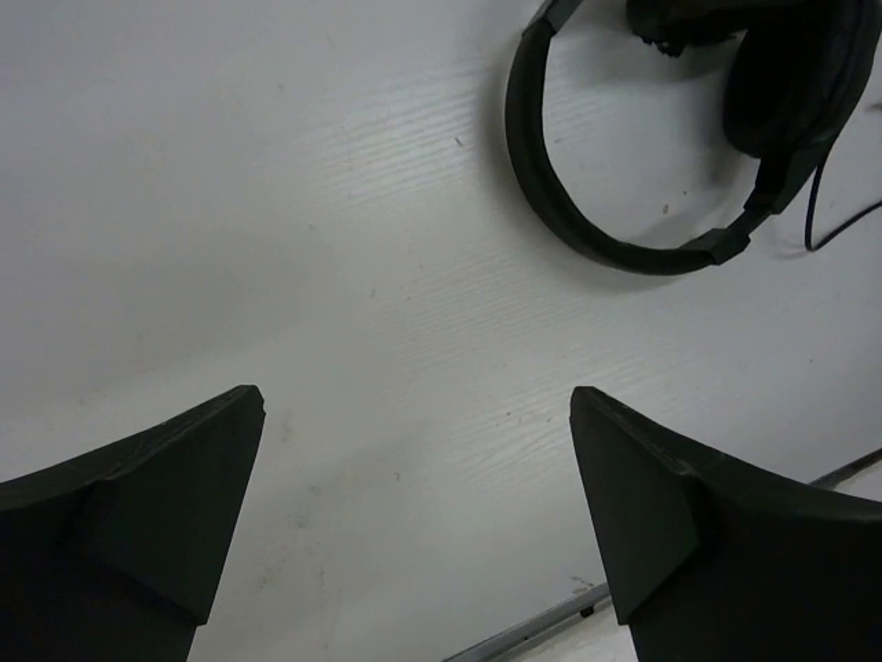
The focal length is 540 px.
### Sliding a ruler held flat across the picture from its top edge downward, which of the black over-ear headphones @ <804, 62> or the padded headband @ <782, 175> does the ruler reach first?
the black over-ear headphones

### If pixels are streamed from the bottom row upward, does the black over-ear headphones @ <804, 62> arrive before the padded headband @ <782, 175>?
no

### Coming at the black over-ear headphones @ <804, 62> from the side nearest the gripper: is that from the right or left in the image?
left

